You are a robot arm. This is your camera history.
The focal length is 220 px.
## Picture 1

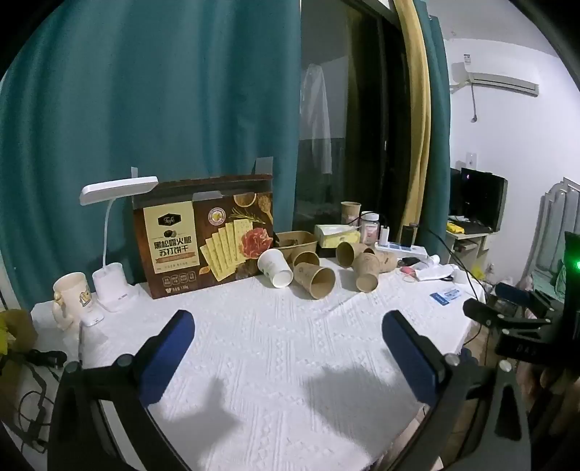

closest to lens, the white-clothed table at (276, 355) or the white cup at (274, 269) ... The white-clothed table.
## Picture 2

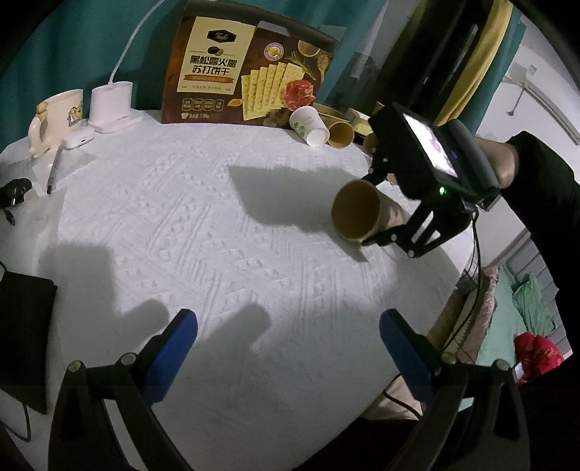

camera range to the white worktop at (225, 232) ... 211 mm.
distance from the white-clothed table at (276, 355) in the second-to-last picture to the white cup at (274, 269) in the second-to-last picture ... 224 mm.
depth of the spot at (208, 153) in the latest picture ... 294 mm.
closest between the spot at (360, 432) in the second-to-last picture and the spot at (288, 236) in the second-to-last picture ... The spot at (360, 432) in the second-to-last picture.
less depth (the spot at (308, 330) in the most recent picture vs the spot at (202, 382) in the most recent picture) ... The spot at (202, 382) in the most recent picture.
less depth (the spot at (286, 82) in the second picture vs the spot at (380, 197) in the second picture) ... The spot at (380, 197) in the second picture.
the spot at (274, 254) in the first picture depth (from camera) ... 556 mm.
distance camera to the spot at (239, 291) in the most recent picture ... 177 mm.
